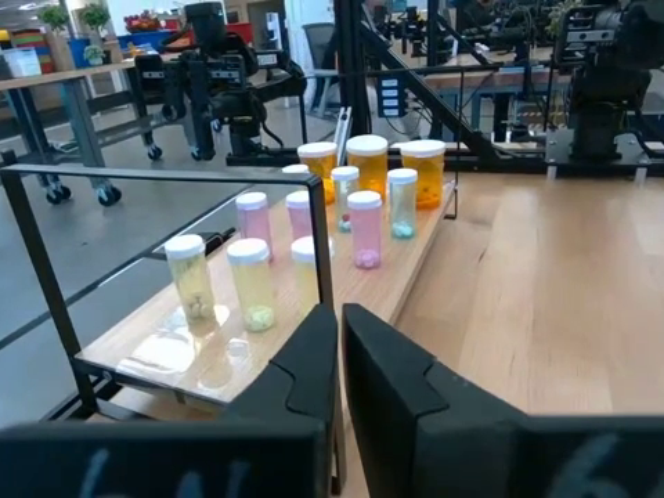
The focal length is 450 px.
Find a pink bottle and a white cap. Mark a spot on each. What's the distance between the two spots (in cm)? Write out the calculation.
Pink bottle: pixel (364, 201), depth ≈ 35.5 cm
White cap: pixel (246, 251), depth ≈ 29.3 cm
Gap in the image plane ≈ 9.3 cm
Depth gap = 35.5 - 29.3 = 6.2 cm
Total distance = √(gap in the image plane² + depth gap²) = √(9.3² + 6.2²) = 11.2 cm
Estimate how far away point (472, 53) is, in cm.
220.9
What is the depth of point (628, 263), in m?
0.421
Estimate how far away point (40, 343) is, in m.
1.512
